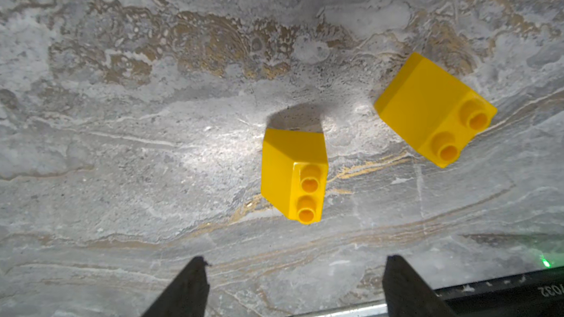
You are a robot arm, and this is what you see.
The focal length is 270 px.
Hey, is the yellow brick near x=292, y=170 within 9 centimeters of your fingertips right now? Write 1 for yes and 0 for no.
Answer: 1
